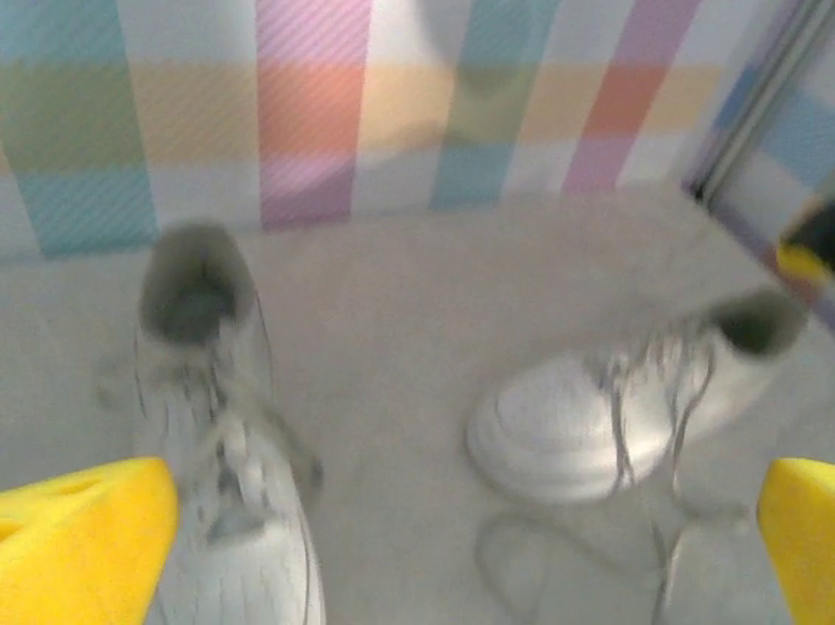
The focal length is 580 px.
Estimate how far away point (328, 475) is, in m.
0.397
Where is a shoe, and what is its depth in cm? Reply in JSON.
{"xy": [552, 437], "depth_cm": 40.2}
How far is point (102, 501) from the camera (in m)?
0.078
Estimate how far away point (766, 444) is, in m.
0.503
